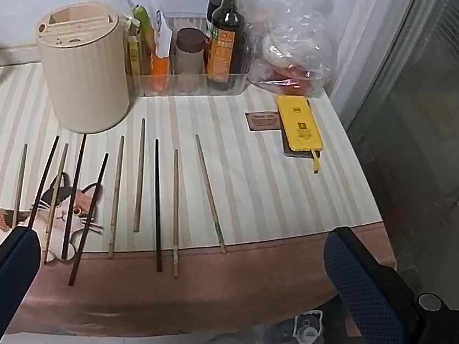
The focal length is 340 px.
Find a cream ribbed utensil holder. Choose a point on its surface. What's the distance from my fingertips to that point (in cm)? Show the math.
Where the fingertips would meet: at (185, 225), depth ≈ 12.9 cm
Cream ribbed utensil holder: at (85, 75), depth ≈ 49.5 cm
Forward = object depth - fingertip depth = 49.5 - 12.9 = 36.6 cm
Right of the fingertips ≈ -14.8 cm
Down from the fingertips ≈ -12.2 cm
Distance = √(forward² + right² + down²) = √(36.6² + (-14.8)² + (-12.2)²) = 41.3 cm
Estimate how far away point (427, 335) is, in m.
0.052
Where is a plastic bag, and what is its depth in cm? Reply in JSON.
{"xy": [294, 34], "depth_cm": 57.6}
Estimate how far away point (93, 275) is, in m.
0.430
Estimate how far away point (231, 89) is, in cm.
66.1
